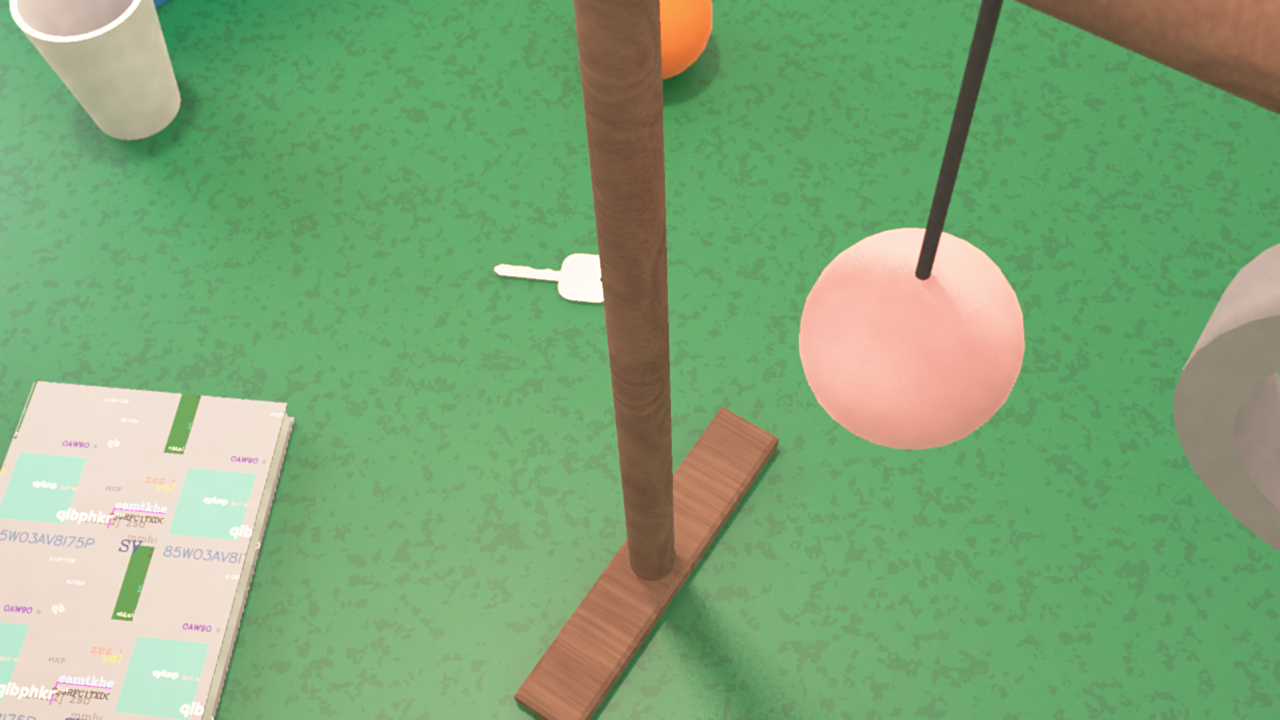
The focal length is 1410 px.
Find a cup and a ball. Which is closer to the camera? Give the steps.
Cup: at (107, 60), depth ≈ 68.5 cm
Ball: at (911, 340), depth ≈ 32.5 cm
Compare the depths: 32.5 < 68.5
Closer: ball
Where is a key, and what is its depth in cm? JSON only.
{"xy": [570, 278], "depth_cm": 68.8}
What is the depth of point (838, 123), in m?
0.73
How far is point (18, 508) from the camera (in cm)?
62.2
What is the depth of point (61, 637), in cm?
59.1
